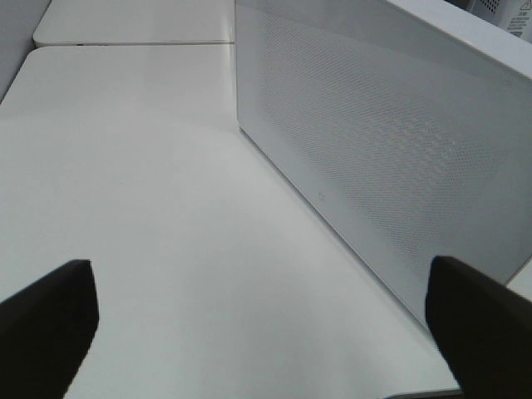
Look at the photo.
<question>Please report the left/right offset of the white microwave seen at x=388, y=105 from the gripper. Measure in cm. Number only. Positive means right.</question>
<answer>9.0</answer>
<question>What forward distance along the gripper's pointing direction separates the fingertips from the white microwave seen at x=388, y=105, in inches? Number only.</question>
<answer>7.4</answer>
